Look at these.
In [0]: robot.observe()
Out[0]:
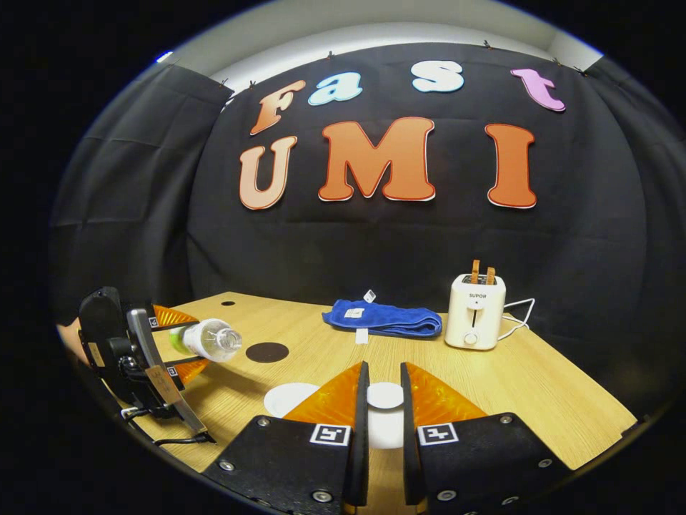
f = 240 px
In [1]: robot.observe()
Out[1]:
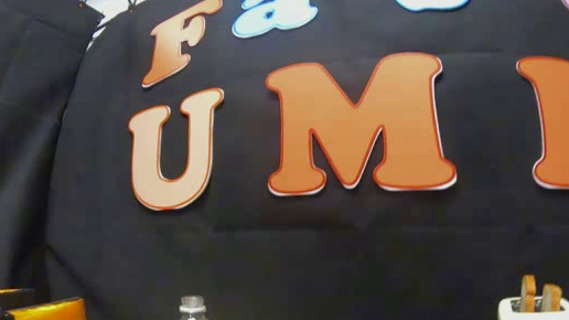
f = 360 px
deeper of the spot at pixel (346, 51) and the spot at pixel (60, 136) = The spot at pixel (60, 136).
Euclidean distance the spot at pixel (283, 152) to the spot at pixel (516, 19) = 0.64m.
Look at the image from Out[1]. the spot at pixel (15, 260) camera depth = 0.82m.
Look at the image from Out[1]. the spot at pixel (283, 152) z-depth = 0.74m.
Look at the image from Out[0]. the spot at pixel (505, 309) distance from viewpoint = 0.55m.
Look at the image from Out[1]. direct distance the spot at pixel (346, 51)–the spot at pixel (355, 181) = 0.34m.
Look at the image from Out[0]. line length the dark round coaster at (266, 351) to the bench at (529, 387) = 0.52m.
